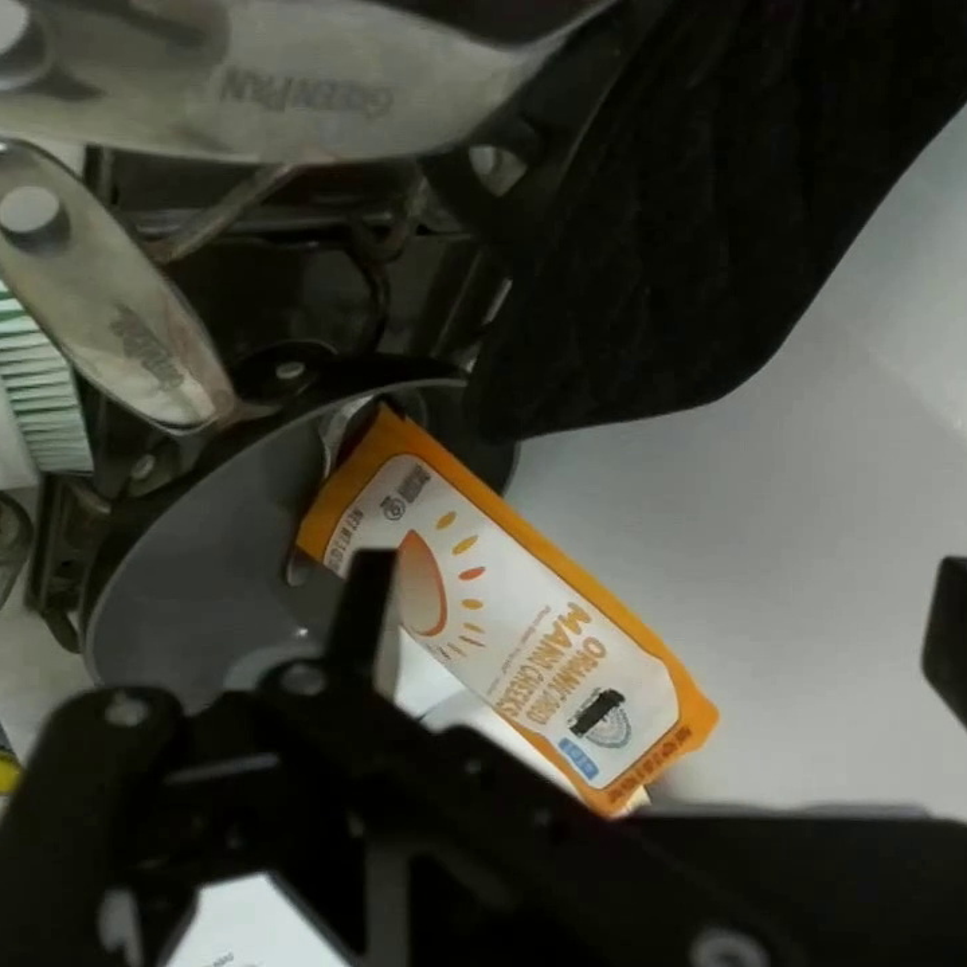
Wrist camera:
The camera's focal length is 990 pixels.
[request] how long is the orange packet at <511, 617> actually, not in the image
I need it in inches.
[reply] Probably 7.5in.
